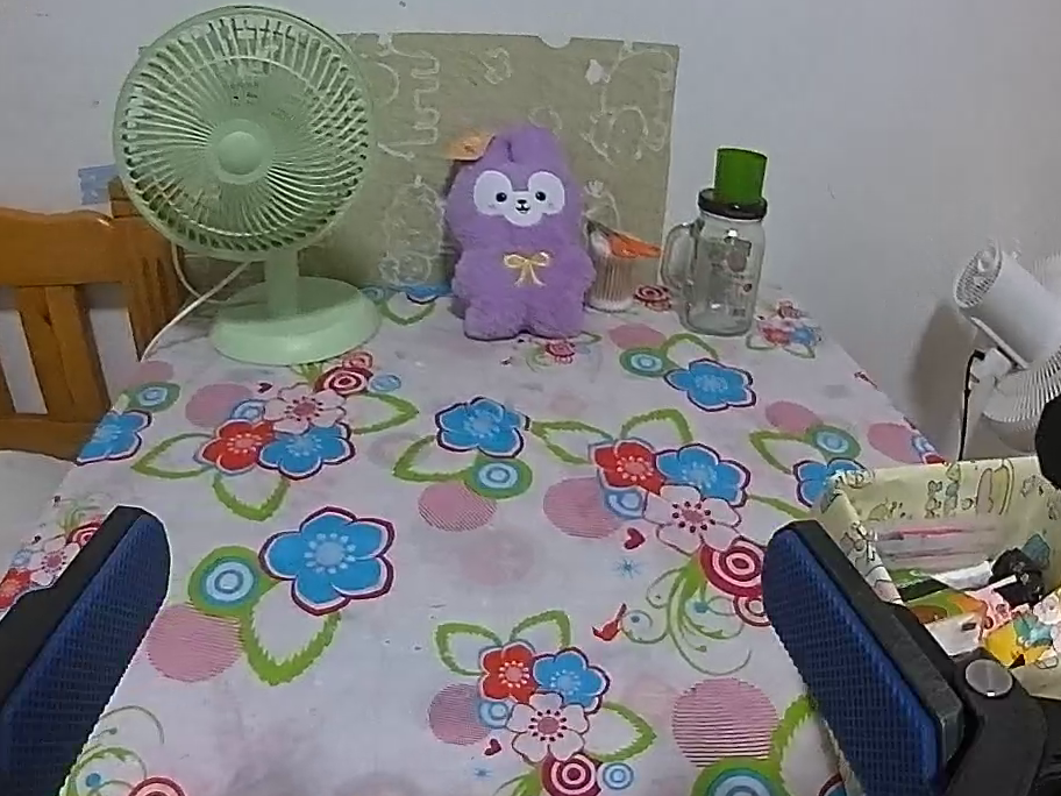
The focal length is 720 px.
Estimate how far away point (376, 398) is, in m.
0.604
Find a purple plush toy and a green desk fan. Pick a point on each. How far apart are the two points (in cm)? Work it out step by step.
Purple plush toy: at (514, 207), depth ~ 69.8 cm
Green desk fan: at (243, 113), depth ~ 51.8 cm
Difference across the image ~ 22.5 cm
Depth difference = 69.8 - 51.8 = 18.0 cm
Straight-line distance = sqrt(difference across the image**2 + depth difference**2) = sqrt(22.5**2 + 18.0**2) = 28.8 cm
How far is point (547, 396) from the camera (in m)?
0.611
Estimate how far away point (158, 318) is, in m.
0.788
